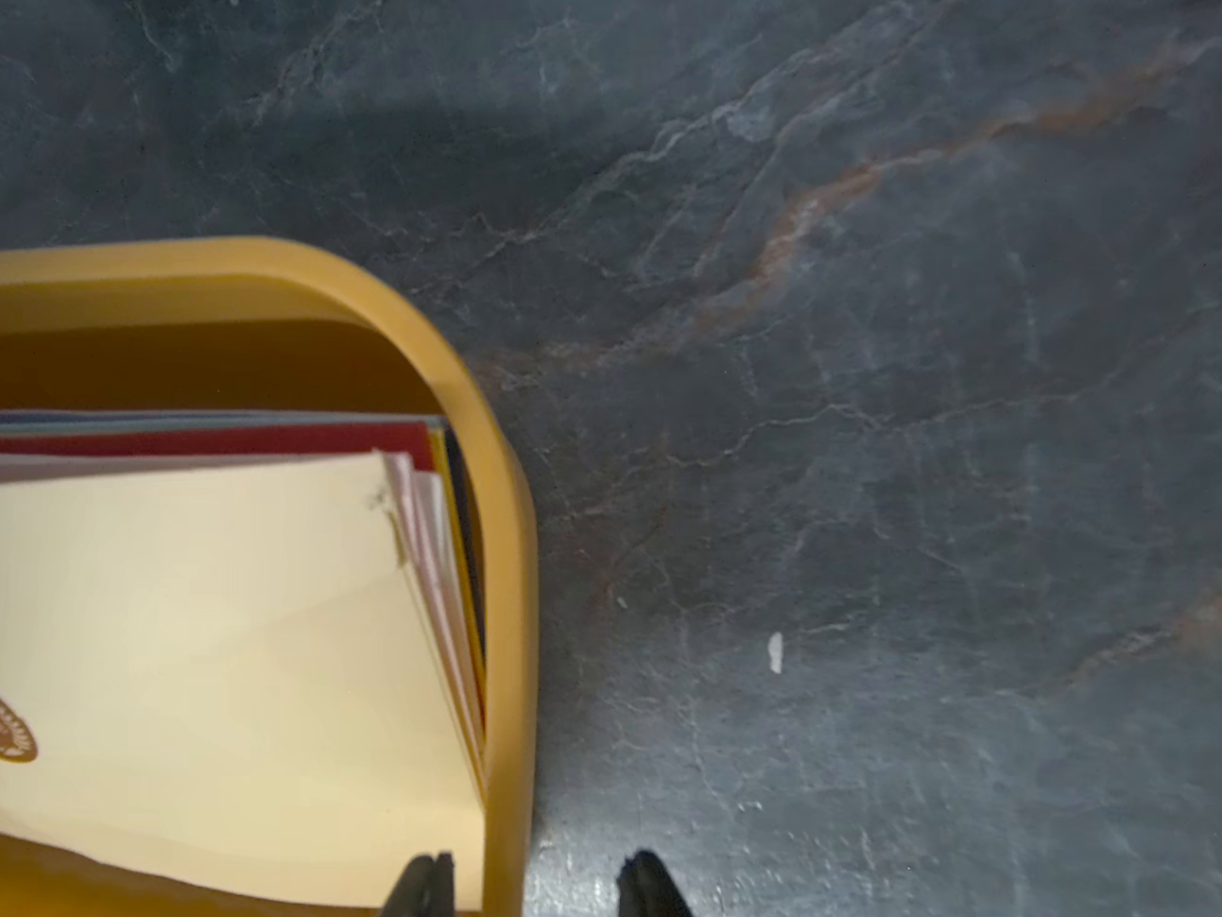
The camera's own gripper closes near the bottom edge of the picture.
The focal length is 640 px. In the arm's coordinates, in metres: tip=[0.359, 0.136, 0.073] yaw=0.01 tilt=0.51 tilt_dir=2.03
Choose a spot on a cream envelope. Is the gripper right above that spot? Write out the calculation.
Cream envelope: at (195, 647)
Where the gripper would land: (541, 882)
Error right in the image ≈ -0.063 m
Error up in the image ≈ 0.030 m
Image right, in the arm's axes = (cos(yaw), sin(yaw)) = (cos(0.01), sin(0.01)) = (1.000, 0.010)
Image up, in the arm's axes = (-sin(yaw), cos(yaw)) = (-0.010, 1.000)
Move = error right × image right + error up × image up = -0.063 × (1.000, 0.010) + 0.030 × (-0.010, 1.000) = (-0.063, 0.029) m
New position = tip + move = (0.359, 0.136) + (-0.063, 0.029) = (0.296, 0.165) m
Distance to move = √((-0.063)² + 0.029²) = 0.069 m
Lined up (within 0.02 m)? 0.069 ≥ 0.02, so no
